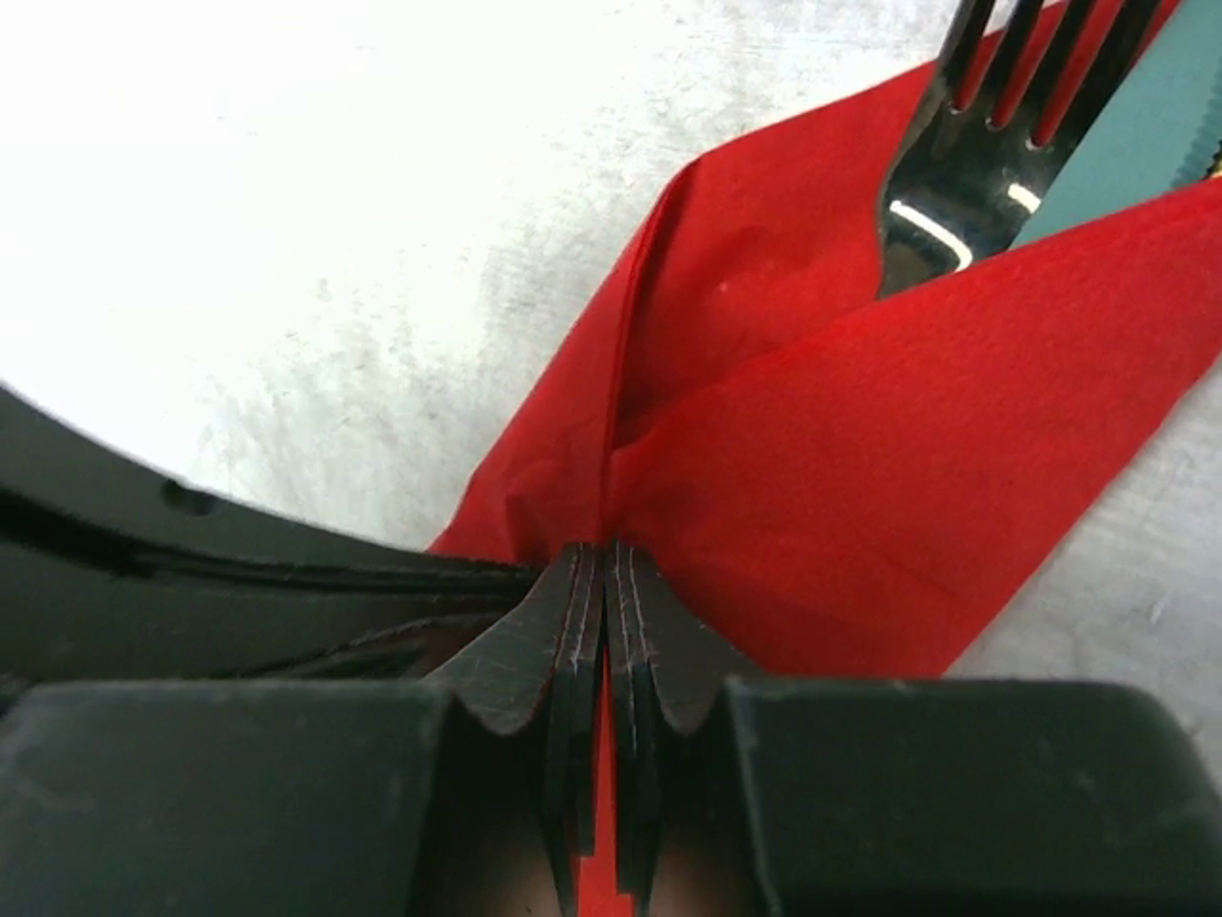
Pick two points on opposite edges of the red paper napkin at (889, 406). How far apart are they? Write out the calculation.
Physical span ≈ 8.1 cm
Edges: (637, 236), (1068, 526)
Span in pixels = √((1068 - 637)² + (526 - 236)²) = 519 px
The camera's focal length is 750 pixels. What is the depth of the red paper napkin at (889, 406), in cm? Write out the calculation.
Distance from the camera = focal length × physical span / span in pixels = 750 × 8.1 / 519 = 11.7 cm
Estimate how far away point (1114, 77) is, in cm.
9.2
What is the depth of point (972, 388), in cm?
10.4
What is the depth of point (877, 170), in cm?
11.3
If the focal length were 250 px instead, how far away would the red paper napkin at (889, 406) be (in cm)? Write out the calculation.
Distance from the camera = focal length × physical span / span in pixels = 250 × 8.1 / 519 = 3.9 cm
